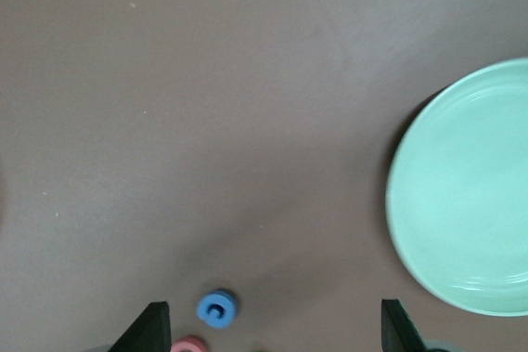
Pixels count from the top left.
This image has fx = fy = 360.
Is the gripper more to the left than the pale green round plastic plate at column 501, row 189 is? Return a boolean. true
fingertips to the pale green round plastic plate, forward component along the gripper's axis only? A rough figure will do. 5 inches
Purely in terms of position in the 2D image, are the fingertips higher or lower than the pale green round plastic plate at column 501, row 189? lower
